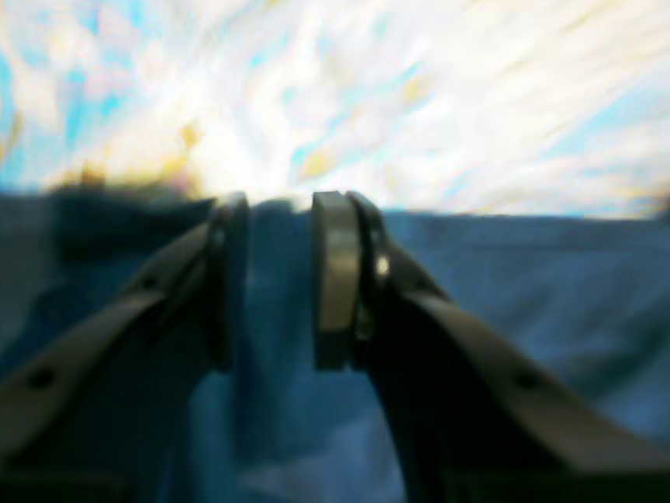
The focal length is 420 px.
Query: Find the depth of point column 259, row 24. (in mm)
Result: 135 millimetres
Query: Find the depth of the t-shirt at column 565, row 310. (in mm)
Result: 157 millimetres
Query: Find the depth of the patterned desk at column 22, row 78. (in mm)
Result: 119 millimetres
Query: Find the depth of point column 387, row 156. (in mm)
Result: 148 millimetres
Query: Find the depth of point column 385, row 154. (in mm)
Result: 147 millimetres
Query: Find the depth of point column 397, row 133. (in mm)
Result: 148 millimetres
